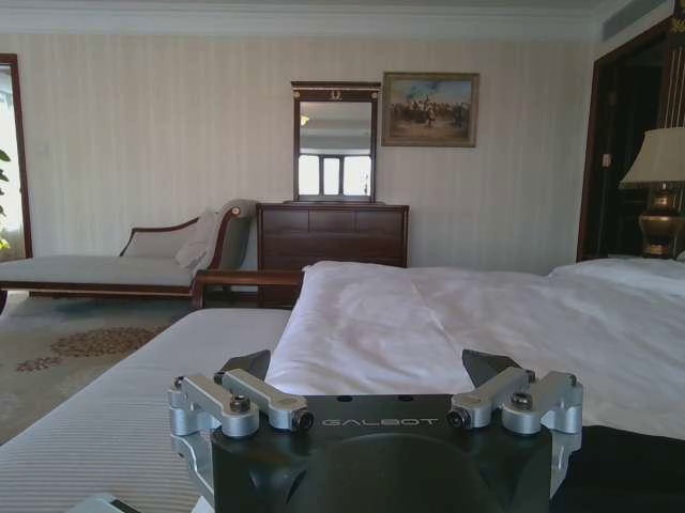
1. I'd like to know which is nearer the camera: the surface at (230, 197) or the surface at (132, 368). Answer in a sentence.
Comparing the surface at (230, 197) and the surface at (132, 368), the smaller distance from the camera belongs to the surface at (132, 368).
2. Next: the surface at (359, 302) or the surface at (14, 195), which is closer to the camera? Answer in a sentence.
In this photo, of the surface at (359, 302) and the surface at (14, 195), the one closer to the camera is the surface at (359, 302).
3. Who is nearer to the camera, the surface at (299, 213) or the surface at (511, 254)? Answer in a sentence.
For the surface at (299, 213) versus the surface at (511, 254), closer to the camera is the surface at (299, 213).
4. Estimate how far from the lens the surface at (360, 123) is. No need to be exact. Answer in a sentence.
The distance from the camera to the surface at (360, 123) comes out to 3.6 m.
5. Roughly how far is the surface at (299, 213) from the surface at (511, 254) in the actual scene? No need to be exact. Answer in a sentence.
A string stretched from the surface at (299, 213) to the surface at (511, 254) would measure 1.9 m.
